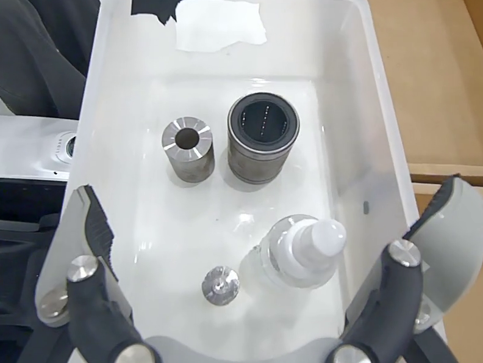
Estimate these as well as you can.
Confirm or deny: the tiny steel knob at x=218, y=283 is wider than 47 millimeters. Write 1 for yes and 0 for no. 0
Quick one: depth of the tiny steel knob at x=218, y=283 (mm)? 189 millimeters.
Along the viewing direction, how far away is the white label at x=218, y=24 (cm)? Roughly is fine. 24 centimeters.
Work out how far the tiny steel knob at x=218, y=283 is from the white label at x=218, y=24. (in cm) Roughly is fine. 20 centimeters.
